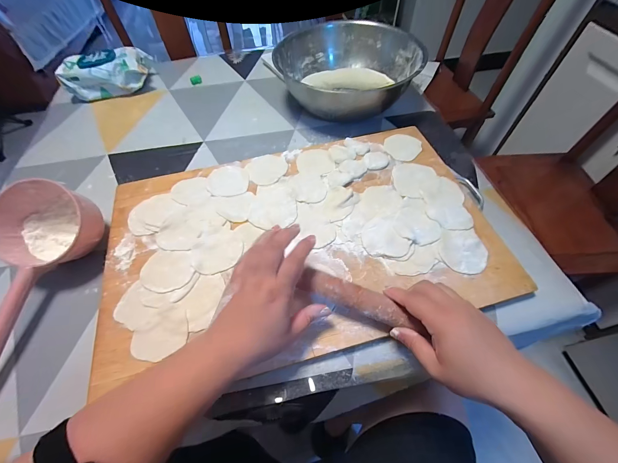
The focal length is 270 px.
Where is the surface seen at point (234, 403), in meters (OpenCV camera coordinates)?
(-0.086, 0.199, 0.317)

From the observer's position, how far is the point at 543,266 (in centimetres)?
39.5

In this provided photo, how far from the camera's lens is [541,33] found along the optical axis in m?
0.989

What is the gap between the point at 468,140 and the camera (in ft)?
4.148

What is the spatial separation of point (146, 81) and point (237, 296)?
69.0 cm

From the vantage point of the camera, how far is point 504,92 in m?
1.178

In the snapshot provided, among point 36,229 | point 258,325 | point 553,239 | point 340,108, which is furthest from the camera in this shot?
point 553,239

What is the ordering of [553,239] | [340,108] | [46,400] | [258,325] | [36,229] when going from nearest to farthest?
[258,325] < [46,400] < [36,229] < [340,108] < [553,239]

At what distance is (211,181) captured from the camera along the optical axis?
0.464 meters

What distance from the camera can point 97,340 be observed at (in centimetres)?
33.6

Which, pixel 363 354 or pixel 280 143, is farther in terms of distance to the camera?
pixel 280 143

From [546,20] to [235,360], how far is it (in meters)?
1.432

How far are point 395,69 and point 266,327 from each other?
629mm

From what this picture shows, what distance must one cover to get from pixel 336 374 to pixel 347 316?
67mm

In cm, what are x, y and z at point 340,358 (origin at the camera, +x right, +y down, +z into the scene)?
(3.8, 15.6, 33.5)

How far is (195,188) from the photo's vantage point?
45.7cm

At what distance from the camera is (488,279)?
36.7 centimetres

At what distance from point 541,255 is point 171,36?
4.425 ft

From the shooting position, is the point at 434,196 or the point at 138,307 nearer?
the point at 138,307

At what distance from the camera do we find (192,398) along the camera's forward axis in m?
0.227

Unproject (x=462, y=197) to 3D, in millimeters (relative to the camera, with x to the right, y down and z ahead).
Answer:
(243, -54, 436)

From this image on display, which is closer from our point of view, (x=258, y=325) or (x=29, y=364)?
(x=258, y=325)

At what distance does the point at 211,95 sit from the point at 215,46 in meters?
0.470
